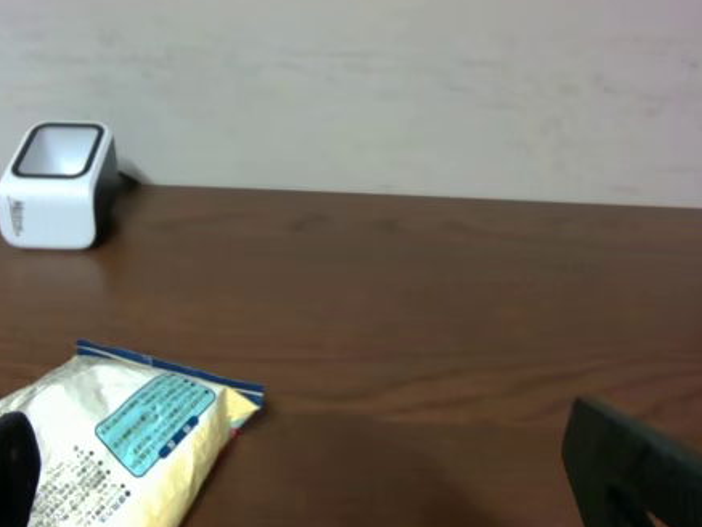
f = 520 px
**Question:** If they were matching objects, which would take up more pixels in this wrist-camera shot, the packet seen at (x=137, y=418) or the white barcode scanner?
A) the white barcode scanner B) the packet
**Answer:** B

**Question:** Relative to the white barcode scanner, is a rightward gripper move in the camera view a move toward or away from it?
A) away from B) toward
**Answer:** A

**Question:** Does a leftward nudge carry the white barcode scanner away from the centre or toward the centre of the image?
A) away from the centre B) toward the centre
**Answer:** A

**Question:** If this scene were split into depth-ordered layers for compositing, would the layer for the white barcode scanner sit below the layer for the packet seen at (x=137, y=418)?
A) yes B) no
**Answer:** A

